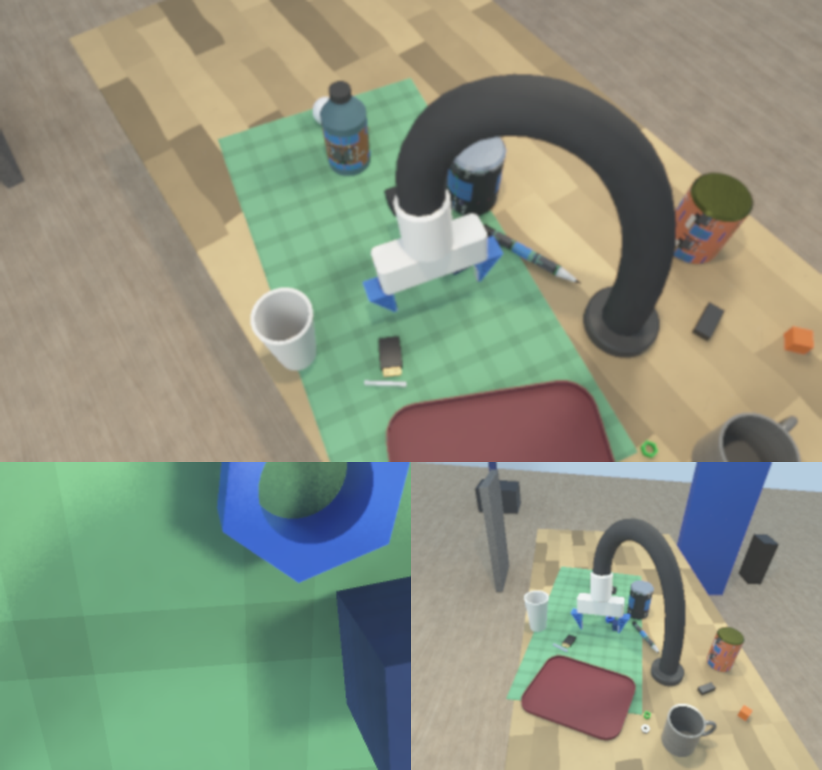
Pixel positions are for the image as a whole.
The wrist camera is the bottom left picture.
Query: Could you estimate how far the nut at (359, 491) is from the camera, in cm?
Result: 8.1
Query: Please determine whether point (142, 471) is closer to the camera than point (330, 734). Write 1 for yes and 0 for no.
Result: 1
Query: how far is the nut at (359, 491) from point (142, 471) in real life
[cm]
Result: 3.5
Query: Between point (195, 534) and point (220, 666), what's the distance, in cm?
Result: 2.8
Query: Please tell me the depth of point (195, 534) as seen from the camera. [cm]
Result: 9.2
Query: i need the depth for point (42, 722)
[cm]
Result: 10.9
